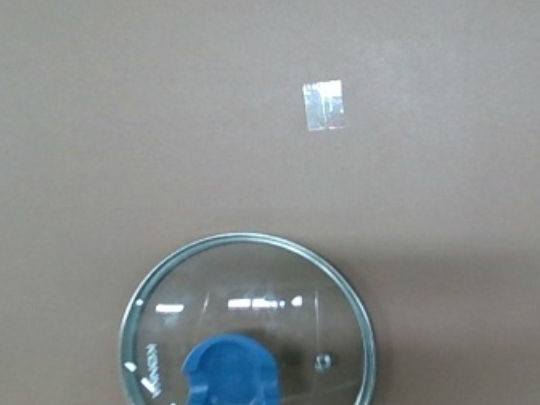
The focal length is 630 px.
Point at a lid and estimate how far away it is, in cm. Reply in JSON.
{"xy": [248, 341], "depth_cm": 36.9}
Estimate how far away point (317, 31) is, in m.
0.39
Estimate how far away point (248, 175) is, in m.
0.40
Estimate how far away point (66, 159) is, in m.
0.41
